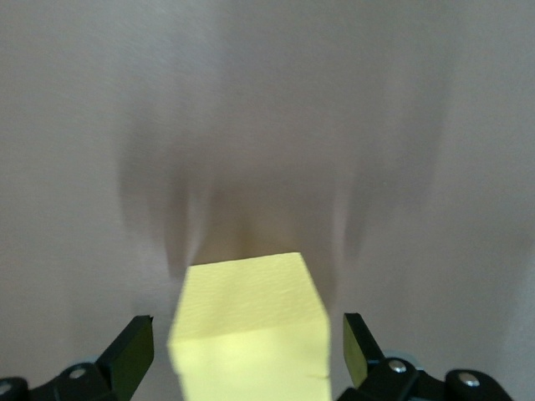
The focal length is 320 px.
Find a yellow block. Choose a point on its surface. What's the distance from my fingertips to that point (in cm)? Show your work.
Where the fingertips would meet: at (248, 319), depth: about 16.4 cm
Yellow block: at (249, 336), depth: about 11.3 cm
Forward = object depth - fingertip depth = 11.3 - 16.4 = -5.1 cm
Right of the fingertips: about 0.4 cm
Down from the fingertips: about -1.2 cm
Straight-line distance = sqrt(forward^2 + right^2 + down^2) = sqrt((-5.1)^2 + 0.4^2 + (-1.2)^2) = 5.3 cm
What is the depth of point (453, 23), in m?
0.152
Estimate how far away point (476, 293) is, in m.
0.196
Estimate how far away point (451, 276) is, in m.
0.191
